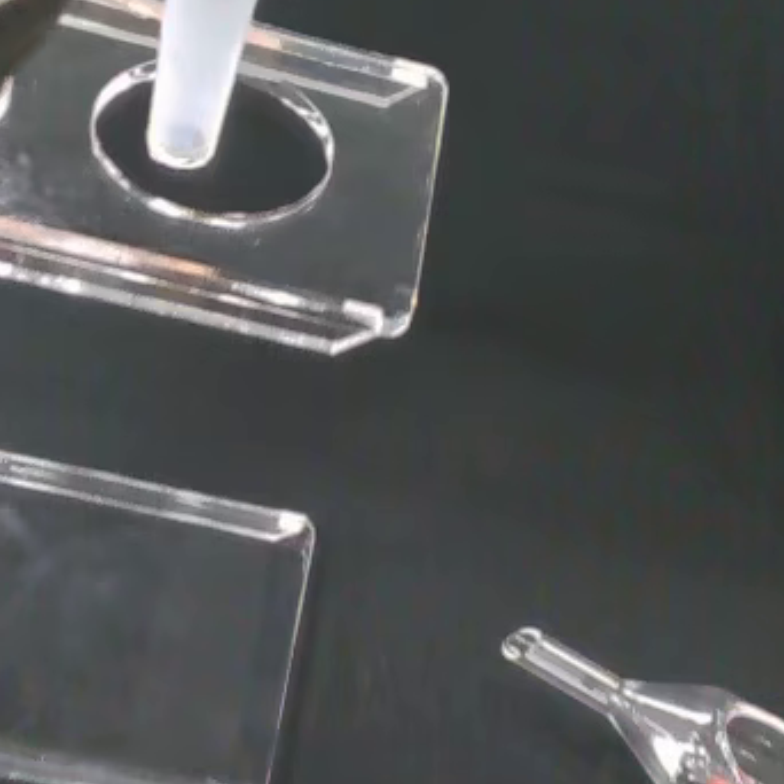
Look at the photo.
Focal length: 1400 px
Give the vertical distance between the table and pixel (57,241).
18.3 centimetres.

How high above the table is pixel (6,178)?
18.3 centimetres.

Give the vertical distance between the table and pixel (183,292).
18.1 centimetres.

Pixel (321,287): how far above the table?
18.5 centimetres.

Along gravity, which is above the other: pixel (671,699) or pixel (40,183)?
Pixel (40,183).

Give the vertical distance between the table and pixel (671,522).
0.0 centimetres.

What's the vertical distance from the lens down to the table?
36.1 centimetres.

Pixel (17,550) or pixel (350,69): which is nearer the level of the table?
Pixel (17,550).

